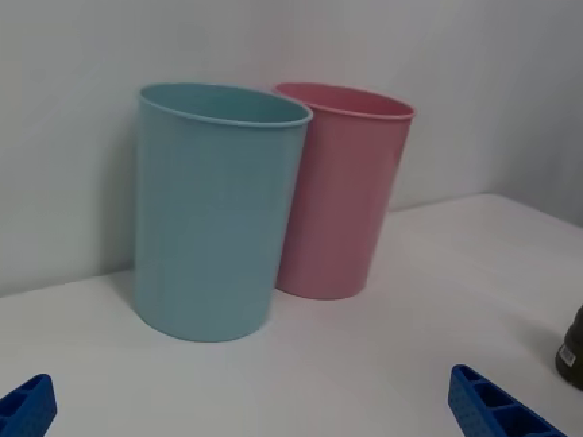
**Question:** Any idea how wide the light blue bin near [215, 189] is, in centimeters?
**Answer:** The width of the light blue bin near [215, 189] is 13.9 centimeters.

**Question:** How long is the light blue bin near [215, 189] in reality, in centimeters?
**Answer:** Judging from the image, the light blue bin near [215, 189] is about 26.5 centimeters long.

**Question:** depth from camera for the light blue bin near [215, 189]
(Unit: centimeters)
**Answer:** Measured from the camera, the light blue bin near [215, 189] is 44.1 centimeters away.

